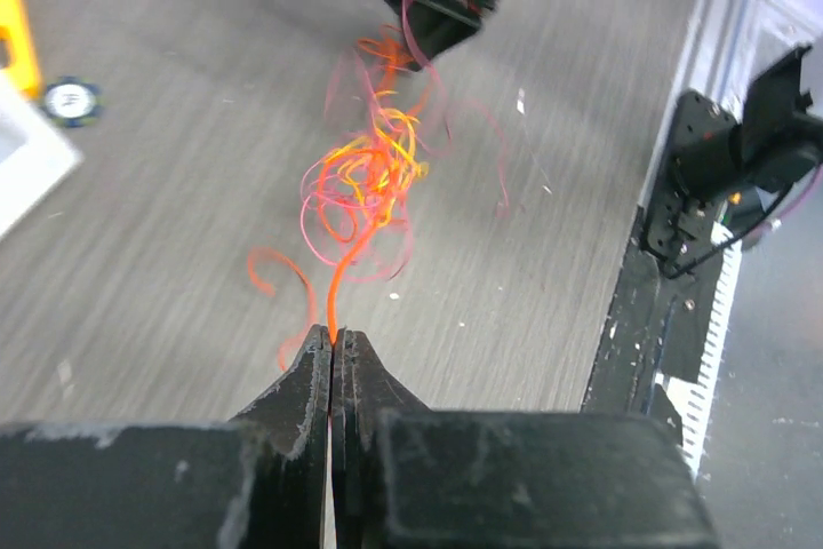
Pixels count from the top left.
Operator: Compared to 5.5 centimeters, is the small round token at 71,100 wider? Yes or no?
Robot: No
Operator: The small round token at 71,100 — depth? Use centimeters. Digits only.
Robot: 36.2
